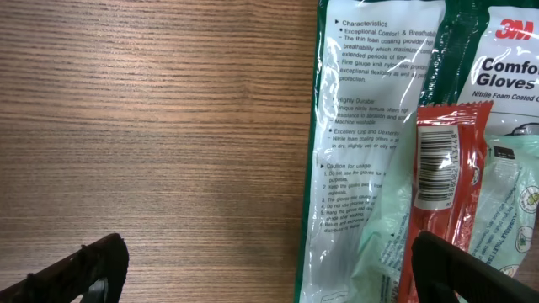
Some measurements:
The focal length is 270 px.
Question: Measure how far the red sachet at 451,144 sits above or below the gripper's centerline in the wrist view. I need it in centimetres. Return JSON. Use signs: + is up.
Answer: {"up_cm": 3.2}

Question: Give me the in-plane correction for aiming the gripper at the pack at 375,34. I need it in centimetres. Return JSON. Use signs: + is left and up.
Answer: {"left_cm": -4.8, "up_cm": 6.6}

Question: Check whether the red sachet lies right of the TCP. Return JSON.
Answer: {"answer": true}

Question: How far past the fingertips, in the pointing direction, is the red sachet (centimetres)? Return JSON.
Answer: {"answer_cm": 1.8}

Question: What advance is still needed to bring the fingertips level with the pack at 375,34 (centimetres)? Return JSON.
Answer: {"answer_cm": 6.2}

